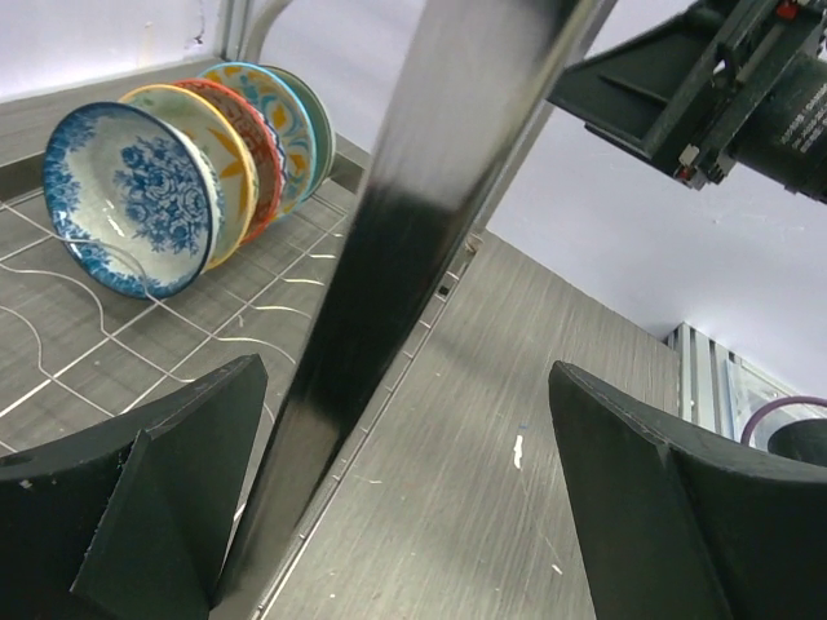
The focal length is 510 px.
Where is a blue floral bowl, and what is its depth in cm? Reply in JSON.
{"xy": [127, 186], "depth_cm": 33.5}
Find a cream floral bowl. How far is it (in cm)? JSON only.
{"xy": [168, 102], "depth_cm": 31.3}
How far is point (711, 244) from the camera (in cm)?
59.7
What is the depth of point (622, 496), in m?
0.098
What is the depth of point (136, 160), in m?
0.327
